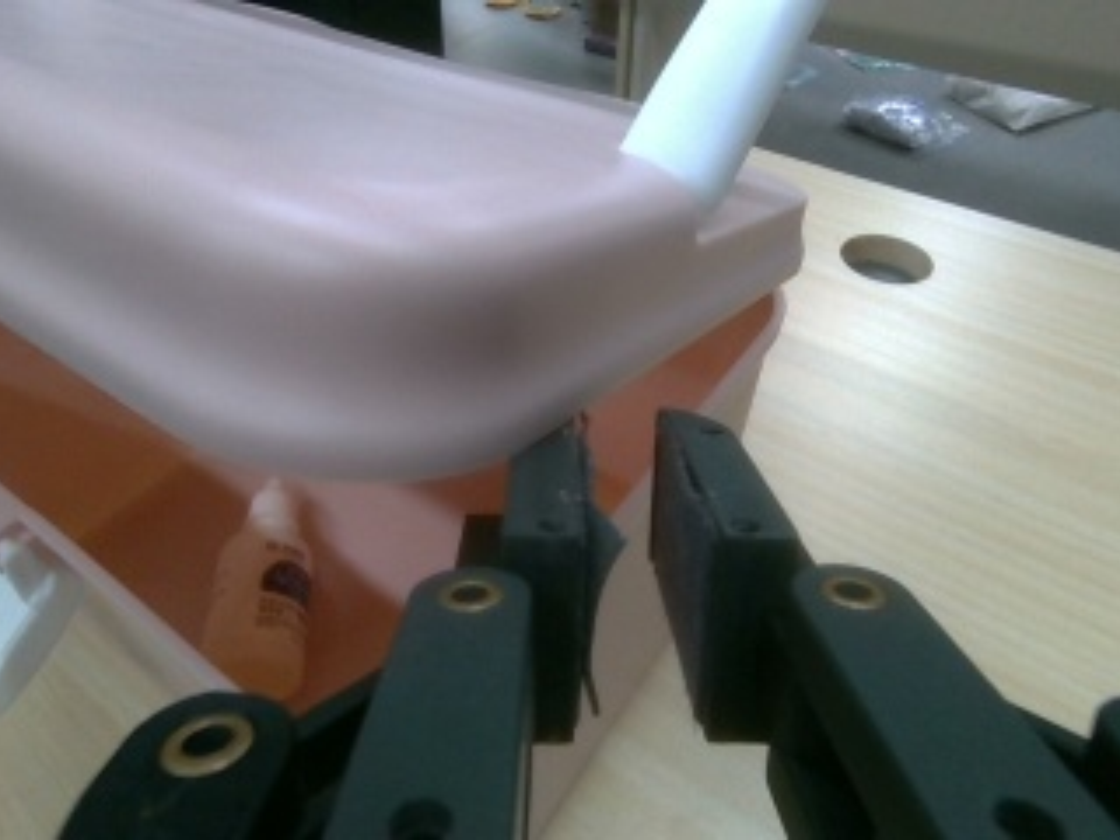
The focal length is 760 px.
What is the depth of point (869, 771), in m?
0.052
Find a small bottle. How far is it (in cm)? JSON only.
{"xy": [253, 635], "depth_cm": 23.2}
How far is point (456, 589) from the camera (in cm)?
7.0
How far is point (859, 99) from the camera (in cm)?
194.0
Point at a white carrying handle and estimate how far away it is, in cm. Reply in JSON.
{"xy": [691, 131], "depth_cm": 11.9}
